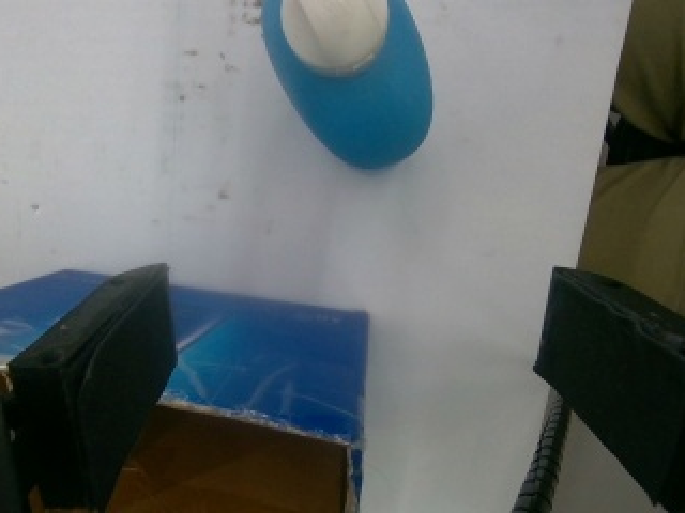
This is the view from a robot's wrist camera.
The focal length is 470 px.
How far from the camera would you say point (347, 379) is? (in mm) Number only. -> 240
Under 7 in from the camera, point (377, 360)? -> No
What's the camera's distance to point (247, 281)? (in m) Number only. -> 0.351
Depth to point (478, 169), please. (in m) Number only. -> 0.330
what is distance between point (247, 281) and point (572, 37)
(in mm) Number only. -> 279
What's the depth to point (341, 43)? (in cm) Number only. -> 14.1
